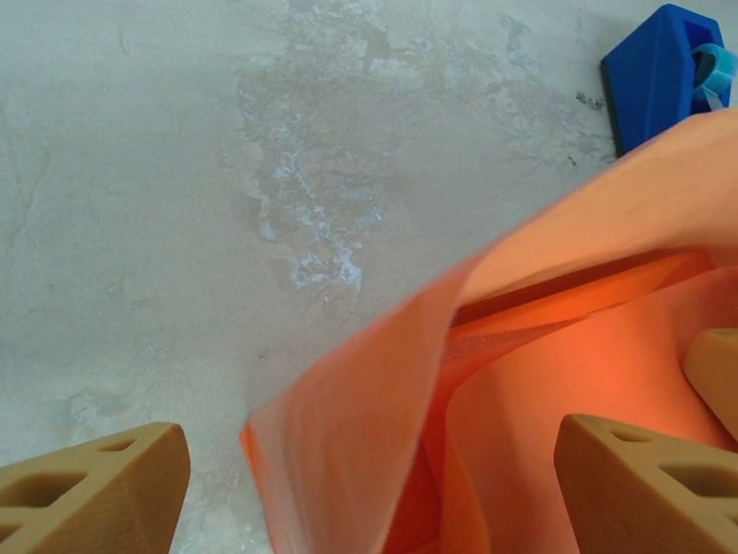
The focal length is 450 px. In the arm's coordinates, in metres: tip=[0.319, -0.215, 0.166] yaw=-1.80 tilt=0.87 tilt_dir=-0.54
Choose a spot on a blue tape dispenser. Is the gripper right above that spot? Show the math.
Blue tape dispenser: at (663, 69)
Spot straight below the gripper: (270, 442)
Gap right in the image ~ 0.274 m
Gap up in the image ~ 0.272 m
Image right, in the arm's axes = (cos(yaw), sin(yaw)) = (cos(-1.80), sin(-1.80)) = (-0.227, -0.974)
Image up, in the arm's axes = (-sin(yaw), cos(yaw)) = (0.974, -0.227)
Move = gap right * image right + gap up * image up = 0.274 * (-0.227, -0.974) + 0.272 * (0.974, -0.227) = (0.203, -0.329) m
Target = tip + move = (0.319, -0.215) + (0.203, -0.329) = (0.522, -0.544) m
Length of the move = sqrt(0.203**2 + (-0.329)**2) = 0.387 m
Lined up (within 0.02 m)? 0.387 >= 0.02, so no
